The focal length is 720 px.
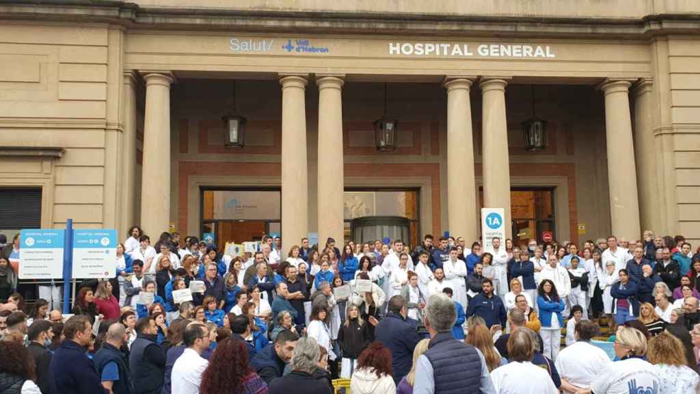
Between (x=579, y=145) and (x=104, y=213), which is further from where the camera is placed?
(x=579, y=145)

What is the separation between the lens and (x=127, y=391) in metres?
7.08

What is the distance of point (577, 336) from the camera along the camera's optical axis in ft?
24.0

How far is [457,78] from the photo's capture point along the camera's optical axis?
20.7m

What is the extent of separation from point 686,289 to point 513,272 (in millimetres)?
3753

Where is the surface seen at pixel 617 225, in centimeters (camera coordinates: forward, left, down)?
(2058, -770, 82)

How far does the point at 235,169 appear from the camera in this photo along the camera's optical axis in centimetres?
2439

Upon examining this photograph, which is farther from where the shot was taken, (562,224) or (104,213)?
(562,224)

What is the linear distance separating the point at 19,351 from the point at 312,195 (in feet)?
61.2

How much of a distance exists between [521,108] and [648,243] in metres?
8.67

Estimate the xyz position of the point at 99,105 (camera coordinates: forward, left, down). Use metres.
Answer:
(19.36, 6.78, -2.47)

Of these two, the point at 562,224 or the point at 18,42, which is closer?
the point at 18,42

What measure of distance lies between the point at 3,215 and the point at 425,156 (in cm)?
1345

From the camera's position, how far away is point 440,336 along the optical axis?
5.69 m

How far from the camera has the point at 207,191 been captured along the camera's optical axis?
81.5 feet

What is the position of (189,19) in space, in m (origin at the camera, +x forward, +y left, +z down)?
(19.75, 4.44, -4.90)

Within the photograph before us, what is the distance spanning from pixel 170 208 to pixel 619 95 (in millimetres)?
14583

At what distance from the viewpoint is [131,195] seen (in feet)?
64.8

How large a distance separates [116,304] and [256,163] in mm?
12728

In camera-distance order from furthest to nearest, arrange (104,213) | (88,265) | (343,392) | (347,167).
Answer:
1. (347,167)
2. (104,213)
3. (88,265)
4. (343,392)

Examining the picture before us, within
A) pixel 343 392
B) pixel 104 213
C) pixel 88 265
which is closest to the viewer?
pixel 343 392

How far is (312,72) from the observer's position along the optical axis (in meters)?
20.3

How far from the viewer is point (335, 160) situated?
20.0m
